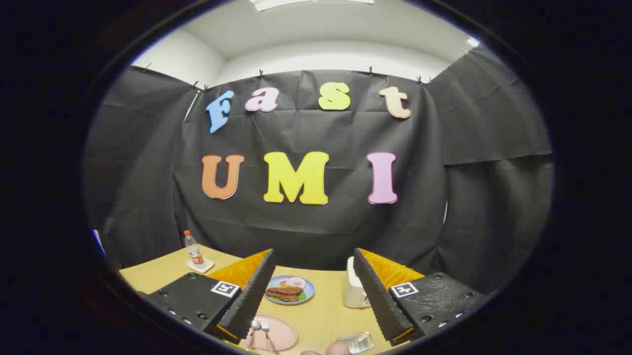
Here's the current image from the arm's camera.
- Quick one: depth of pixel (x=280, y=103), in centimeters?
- 86.7 centimeters
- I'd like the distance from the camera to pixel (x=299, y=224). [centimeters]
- 77.7 centimeters
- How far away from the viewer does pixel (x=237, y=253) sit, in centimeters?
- 75.4 centimeters
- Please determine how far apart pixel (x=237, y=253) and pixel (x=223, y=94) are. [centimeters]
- 134.4 centimeters
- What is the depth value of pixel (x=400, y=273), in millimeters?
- 84 millimeters
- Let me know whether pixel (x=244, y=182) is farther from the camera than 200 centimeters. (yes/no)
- No
